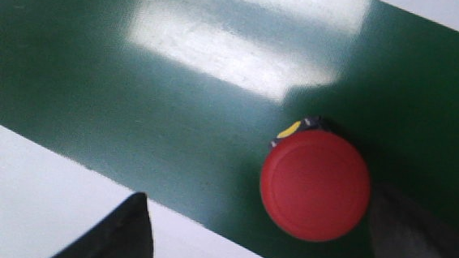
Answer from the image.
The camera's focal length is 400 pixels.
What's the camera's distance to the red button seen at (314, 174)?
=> 14.2 centimeters from the camera.
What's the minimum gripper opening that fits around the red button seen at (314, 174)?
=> Roughly 3.8 centimeters.
